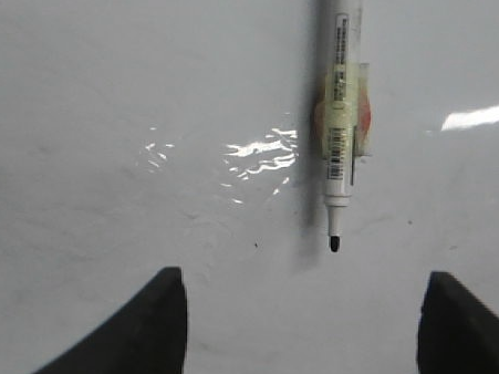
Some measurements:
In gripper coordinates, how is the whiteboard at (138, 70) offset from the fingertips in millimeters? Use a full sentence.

The fingertips will meet the whiteboard at (138, 70) after a gripper-frame move of 71 mm left, 22 mm up and 138 mm forward.

